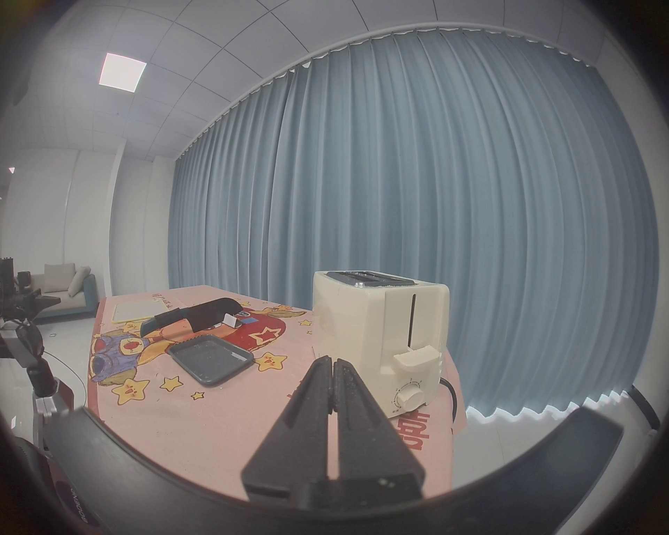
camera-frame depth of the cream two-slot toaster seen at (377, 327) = 154 mm
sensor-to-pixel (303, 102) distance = 1136 mm
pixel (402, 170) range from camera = 935 mm
